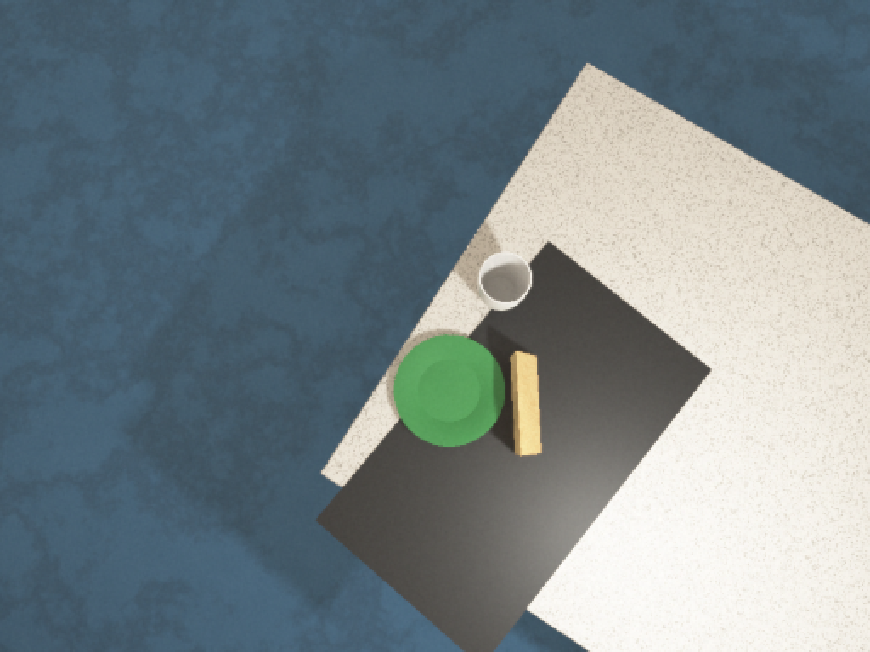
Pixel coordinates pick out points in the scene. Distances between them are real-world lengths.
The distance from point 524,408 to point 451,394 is 12.5 cm.
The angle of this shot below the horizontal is 81 degrees.
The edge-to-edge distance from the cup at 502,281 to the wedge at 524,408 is 6.8 cm.
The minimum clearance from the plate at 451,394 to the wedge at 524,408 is 1.3 cm.
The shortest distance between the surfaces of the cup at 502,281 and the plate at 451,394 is 5.9 cm.
